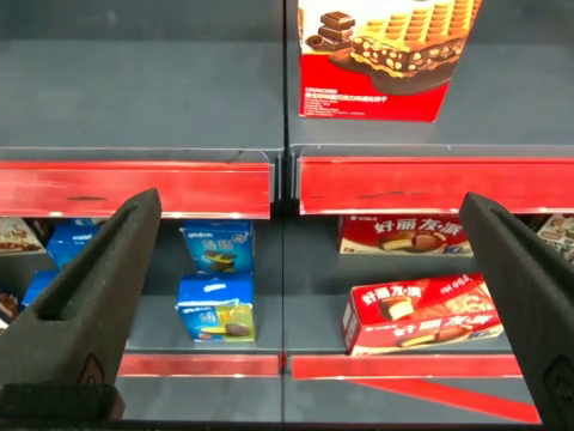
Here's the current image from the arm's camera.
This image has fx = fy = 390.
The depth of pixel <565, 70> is 327 mm.
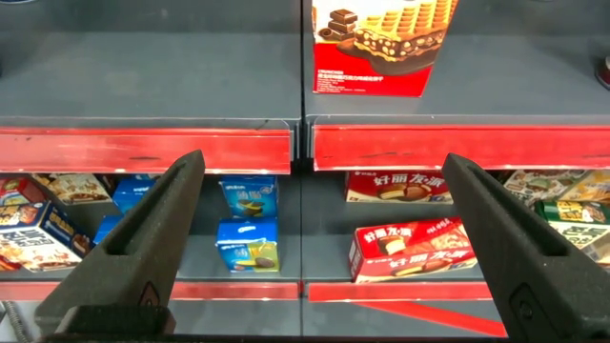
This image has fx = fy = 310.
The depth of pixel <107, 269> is 73 mm.
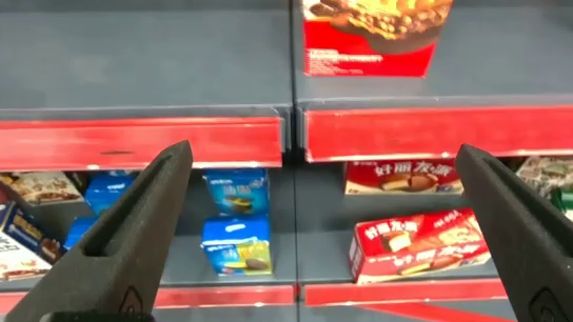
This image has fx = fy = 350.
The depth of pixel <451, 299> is 601 mm.
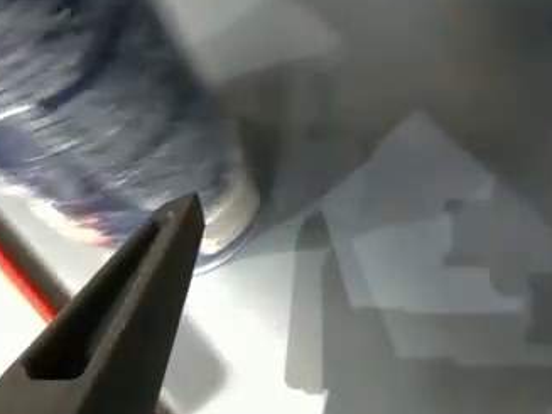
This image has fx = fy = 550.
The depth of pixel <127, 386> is 90 mm.
